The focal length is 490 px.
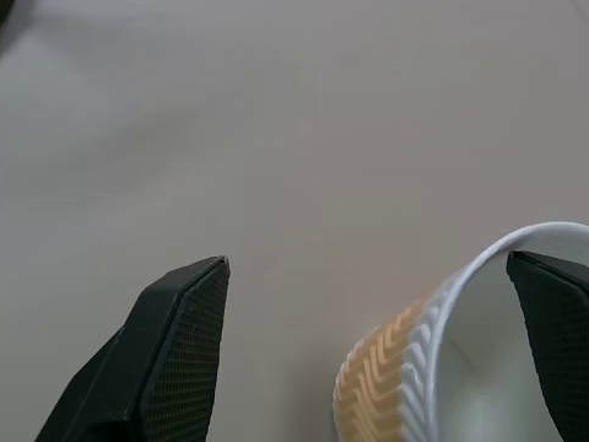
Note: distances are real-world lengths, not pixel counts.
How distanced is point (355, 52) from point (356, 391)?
0.480ft

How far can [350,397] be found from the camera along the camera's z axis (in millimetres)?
129

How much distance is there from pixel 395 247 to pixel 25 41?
0.15 meters

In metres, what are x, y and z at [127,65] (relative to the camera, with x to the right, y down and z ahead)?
(-0.063, -0.058, 0.181)

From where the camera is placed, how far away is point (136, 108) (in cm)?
17.7

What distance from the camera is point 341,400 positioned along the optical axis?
0.14 m

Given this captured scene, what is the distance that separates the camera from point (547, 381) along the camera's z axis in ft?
0.28

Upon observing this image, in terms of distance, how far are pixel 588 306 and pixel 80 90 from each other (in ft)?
0.56

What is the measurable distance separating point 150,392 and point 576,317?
0.07 metres

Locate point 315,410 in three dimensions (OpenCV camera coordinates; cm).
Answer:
(0.7, 5.9, 15.0)

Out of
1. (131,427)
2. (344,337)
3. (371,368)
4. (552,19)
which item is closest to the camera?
(131,427)

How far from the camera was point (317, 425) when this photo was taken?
0.15 m

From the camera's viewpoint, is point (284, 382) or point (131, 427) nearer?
point (131, 427)

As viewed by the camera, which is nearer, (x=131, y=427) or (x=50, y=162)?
(x=131, y=427)

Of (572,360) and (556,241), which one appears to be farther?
(556,241)

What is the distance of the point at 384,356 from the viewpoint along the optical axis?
115 mm

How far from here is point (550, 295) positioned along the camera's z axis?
0.276 ft

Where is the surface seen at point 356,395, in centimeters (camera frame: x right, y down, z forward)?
(1.6, 4.4, 12.2)

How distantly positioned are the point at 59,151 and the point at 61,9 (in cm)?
5.8

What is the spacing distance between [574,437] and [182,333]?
0.07m

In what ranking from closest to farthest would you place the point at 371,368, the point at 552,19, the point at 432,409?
the point at 432,409 → the point at 371,368 → the point at 552,19

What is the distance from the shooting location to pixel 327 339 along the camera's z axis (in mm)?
161

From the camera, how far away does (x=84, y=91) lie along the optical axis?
0.570 feet
